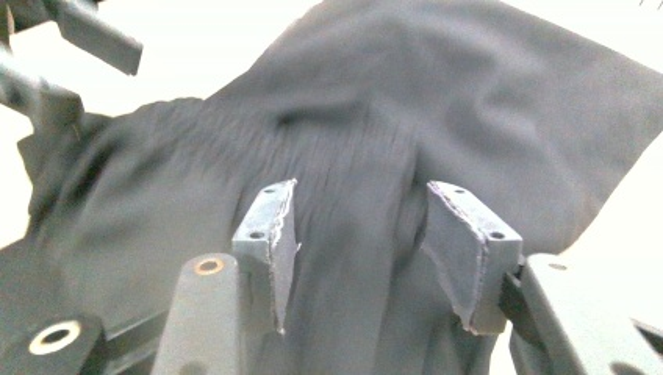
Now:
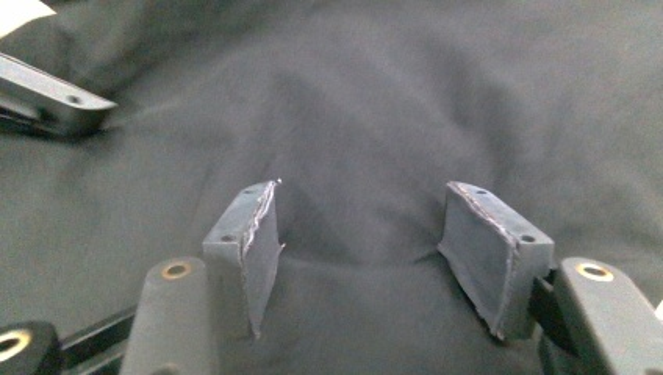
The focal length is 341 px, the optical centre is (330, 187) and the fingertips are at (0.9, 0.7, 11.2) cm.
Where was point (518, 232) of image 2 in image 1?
[488, 228]
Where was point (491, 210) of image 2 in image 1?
[466, 208]
